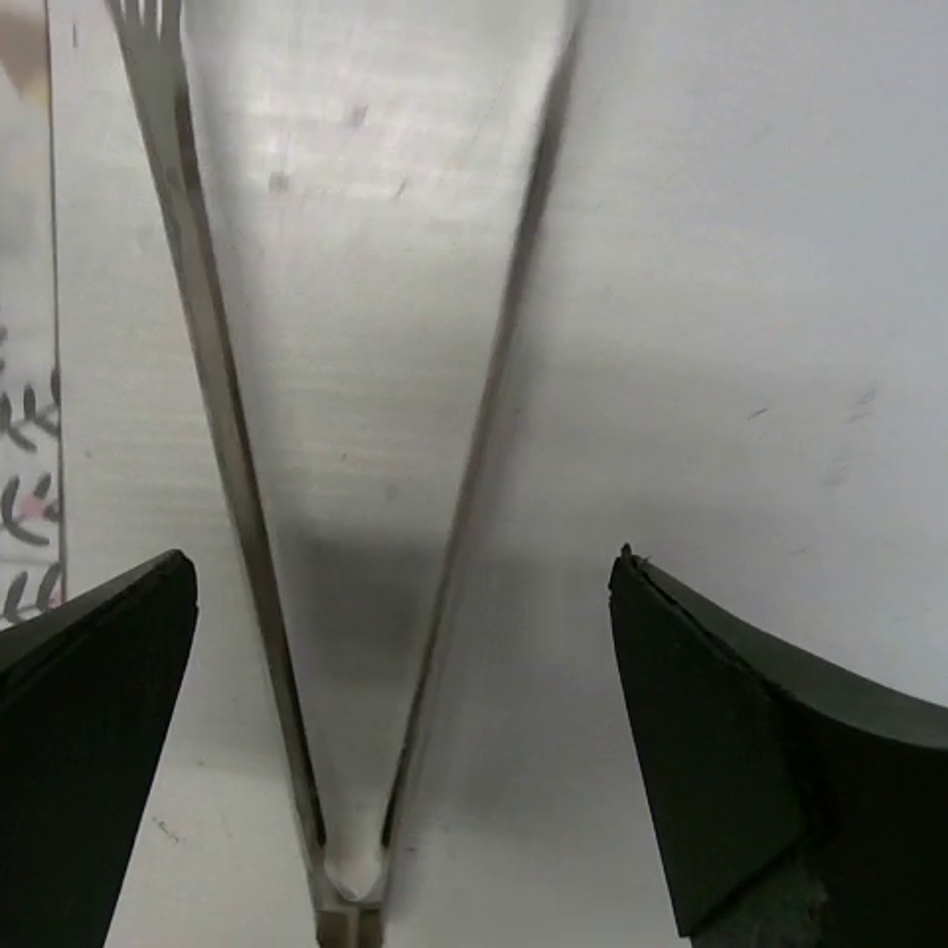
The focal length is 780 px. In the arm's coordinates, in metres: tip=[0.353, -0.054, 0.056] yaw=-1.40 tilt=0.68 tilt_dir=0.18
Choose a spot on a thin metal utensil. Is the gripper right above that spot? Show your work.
Thin metal utensil: at (348, 919)
Going straight down, the gripper lands at: (409, 520)
Error right in the image ~ -0.018 m
Error up in the image ~ -0.120 m
Image right, in the arm's axes = (cos(yaw), sin(yaw)) = (cos(-1.40), sin(-1.40)) = (0.170, -0.985)
Image up, in the arm's axes = (-sin(yaw), cos(yaw)) = (0.985, 0.170)
Move = error right * image right + error up * image up = -0.018 * (0.170, -0.985) + (-0.120) * (0.985, 0.170) = (-0.121, -0.003) m
New position = tip + move = (0.353, -0.054) + (-0.121, -0.003) = (0.232, -0.057) m
Distance to move = sqrt((-0.121)**2 + (-0.003)**2) = 0.121 m
Lined up (within 0.02 m)? 0.121 >= 0.02, so no
